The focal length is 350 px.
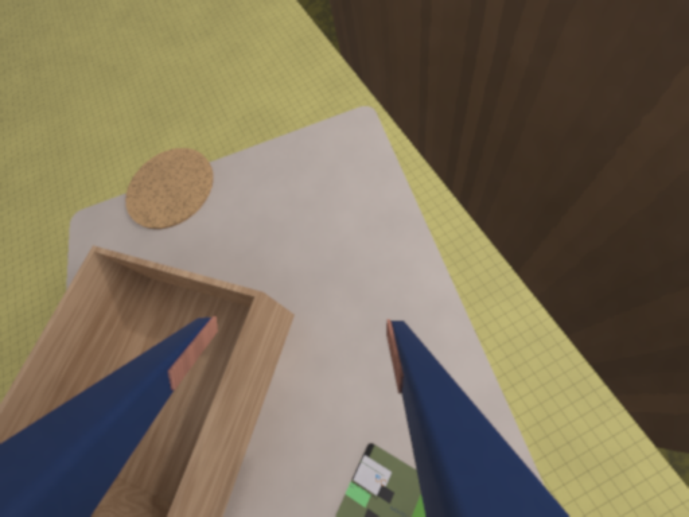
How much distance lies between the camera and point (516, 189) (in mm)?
853

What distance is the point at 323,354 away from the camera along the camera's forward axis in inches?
11.05

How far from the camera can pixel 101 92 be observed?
46.4 cm

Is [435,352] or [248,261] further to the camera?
[248,261]

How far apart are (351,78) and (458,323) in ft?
0.95

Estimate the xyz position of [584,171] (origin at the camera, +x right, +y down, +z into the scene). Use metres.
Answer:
(0.433, -0.157, 0.629)

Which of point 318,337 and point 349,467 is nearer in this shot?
point 349,467

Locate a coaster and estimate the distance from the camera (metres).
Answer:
(170, 189), 0.371 metres

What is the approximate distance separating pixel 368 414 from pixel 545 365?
13.3 centimetres

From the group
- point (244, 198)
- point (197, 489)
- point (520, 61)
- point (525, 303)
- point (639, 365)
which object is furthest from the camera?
point (639, 365)

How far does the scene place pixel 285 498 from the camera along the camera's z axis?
0.25 m

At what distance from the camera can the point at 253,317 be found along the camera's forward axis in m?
0.23

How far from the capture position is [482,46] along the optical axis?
2.321 ft

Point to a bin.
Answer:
(124,327)

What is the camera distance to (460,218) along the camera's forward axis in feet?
1.00

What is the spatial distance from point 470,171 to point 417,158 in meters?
0.76

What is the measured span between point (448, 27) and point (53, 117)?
30.18 inches

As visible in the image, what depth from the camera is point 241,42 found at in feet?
1.48

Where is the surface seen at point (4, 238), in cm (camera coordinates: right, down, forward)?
(-38.5, -2.2, 39.5)
